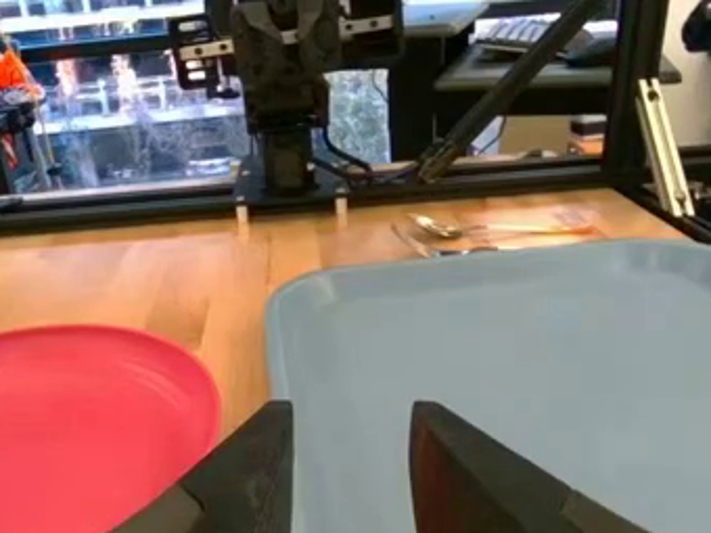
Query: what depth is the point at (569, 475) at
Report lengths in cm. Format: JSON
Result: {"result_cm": 33.8}
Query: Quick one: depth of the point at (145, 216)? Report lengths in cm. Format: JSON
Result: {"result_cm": 74.3}
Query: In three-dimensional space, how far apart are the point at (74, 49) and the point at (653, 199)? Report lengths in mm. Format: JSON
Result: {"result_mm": 2959}
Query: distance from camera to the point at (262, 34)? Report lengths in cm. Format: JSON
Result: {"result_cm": 53.4}
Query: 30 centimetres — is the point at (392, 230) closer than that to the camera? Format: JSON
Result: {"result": false}
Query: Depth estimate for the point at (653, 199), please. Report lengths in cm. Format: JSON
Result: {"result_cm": 74.5}
